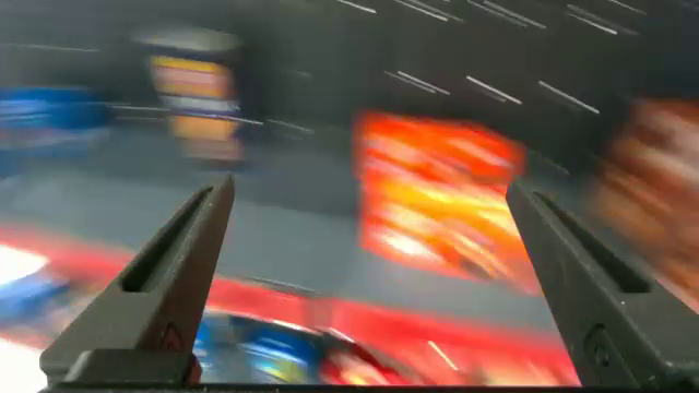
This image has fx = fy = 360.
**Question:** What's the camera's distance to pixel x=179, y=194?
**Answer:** 21 in

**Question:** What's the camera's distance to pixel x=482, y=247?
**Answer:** 15 in

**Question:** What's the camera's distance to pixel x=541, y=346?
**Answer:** 14 in

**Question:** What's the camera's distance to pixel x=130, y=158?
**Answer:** 24 in

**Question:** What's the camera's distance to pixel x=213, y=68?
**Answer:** 18 in

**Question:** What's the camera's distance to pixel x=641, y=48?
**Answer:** 16 in

